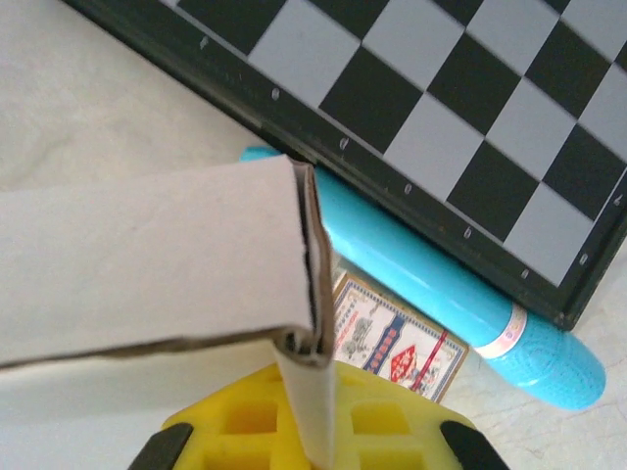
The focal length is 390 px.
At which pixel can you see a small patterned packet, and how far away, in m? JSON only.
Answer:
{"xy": [397, 343], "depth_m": 0.216}

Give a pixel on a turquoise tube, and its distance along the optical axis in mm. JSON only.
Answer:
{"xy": [421, 275], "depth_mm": 203}

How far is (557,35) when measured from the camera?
204mm

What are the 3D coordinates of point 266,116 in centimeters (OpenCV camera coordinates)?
(-2.0, -5.7, 18.1)

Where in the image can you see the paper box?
(148, 255)

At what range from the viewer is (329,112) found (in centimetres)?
18.5

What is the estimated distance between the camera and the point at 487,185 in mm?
199

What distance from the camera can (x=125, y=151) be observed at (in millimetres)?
210

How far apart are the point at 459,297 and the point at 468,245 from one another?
0.094 ft

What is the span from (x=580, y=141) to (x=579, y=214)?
0.040 m

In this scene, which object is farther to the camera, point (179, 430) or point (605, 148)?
point (605, 148)

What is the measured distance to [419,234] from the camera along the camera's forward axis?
206 mm

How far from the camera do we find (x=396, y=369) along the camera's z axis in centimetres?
21.6

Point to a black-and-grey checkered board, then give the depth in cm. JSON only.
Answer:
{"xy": [441, 88], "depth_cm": 19.4}

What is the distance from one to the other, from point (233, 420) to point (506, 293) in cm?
17.9

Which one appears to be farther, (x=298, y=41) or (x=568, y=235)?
(x=568, y=235)

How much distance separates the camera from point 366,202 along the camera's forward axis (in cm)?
20.1

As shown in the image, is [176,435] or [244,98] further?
[244,98]

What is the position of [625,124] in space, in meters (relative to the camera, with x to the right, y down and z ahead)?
(0.176, -0.062, 0.212)

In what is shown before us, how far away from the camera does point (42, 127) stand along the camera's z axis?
0.665 feet

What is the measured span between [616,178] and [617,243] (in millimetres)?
36
